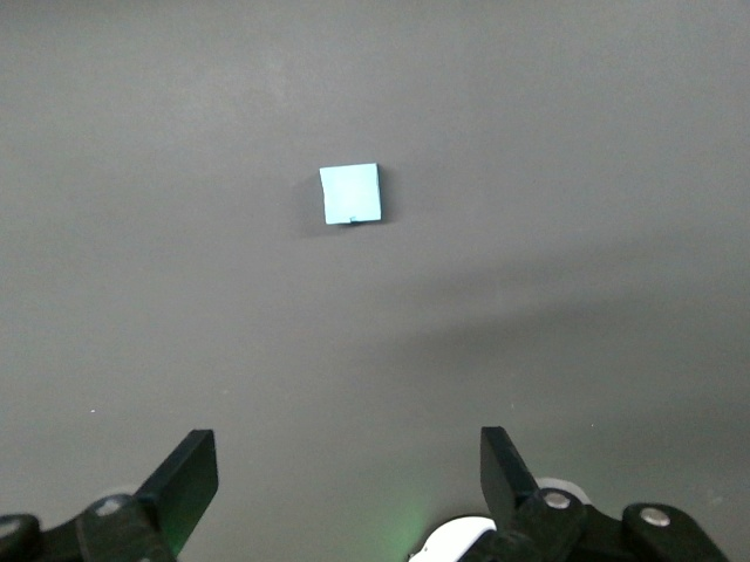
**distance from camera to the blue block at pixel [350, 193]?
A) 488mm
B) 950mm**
A

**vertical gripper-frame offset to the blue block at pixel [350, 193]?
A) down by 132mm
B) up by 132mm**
B

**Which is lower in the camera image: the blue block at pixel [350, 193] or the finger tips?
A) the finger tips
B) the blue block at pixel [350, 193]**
A

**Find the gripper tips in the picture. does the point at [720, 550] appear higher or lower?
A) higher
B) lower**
B

